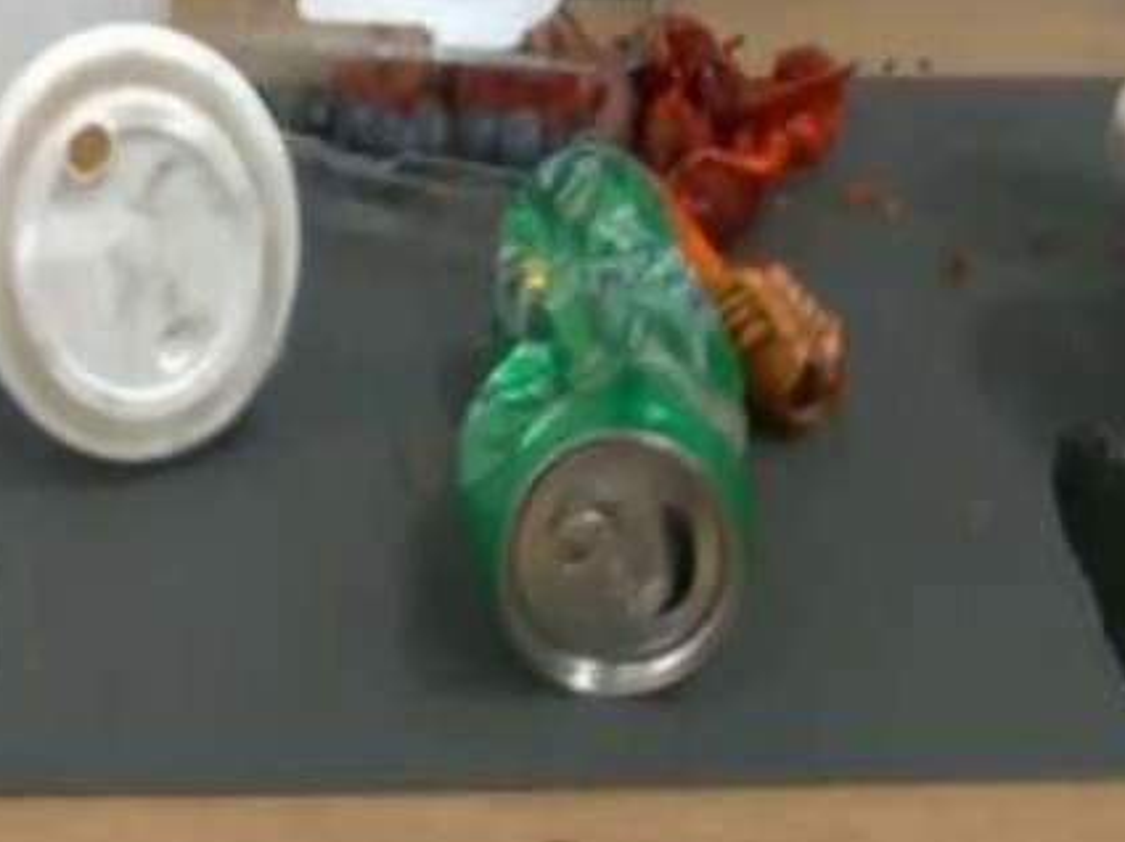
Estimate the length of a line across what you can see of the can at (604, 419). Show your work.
Real size ≈ 13.5 cm
Endpoints: (604, 146), (604, 692)
Apparent size = 692 - 146 = 546 px
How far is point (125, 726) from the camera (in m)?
0.291
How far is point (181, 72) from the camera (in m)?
0.347
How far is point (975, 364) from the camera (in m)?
0.414
